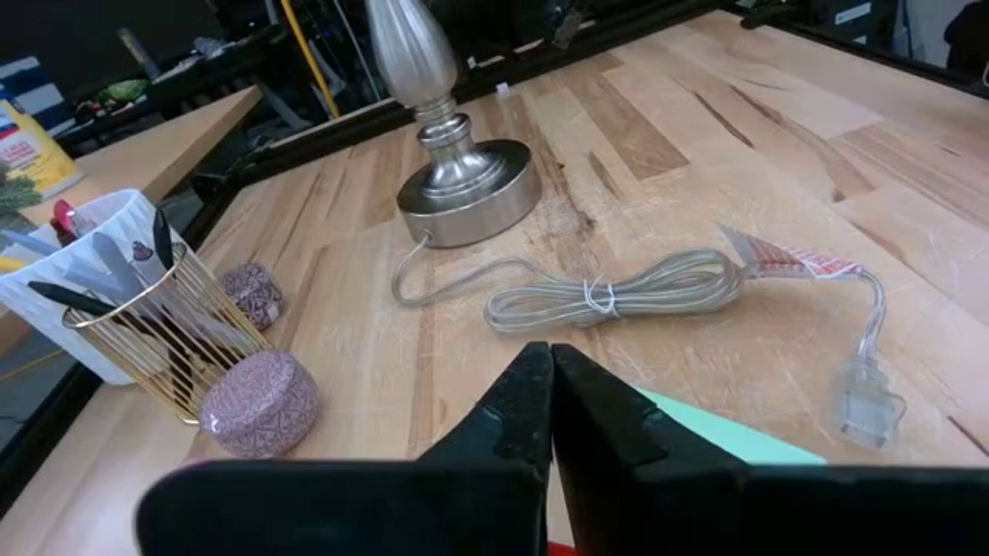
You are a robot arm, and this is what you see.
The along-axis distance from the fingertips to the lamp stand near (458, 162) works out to 33.9 cm.
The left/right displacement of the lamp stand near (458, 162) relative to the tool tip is 4.6 cm to the left.
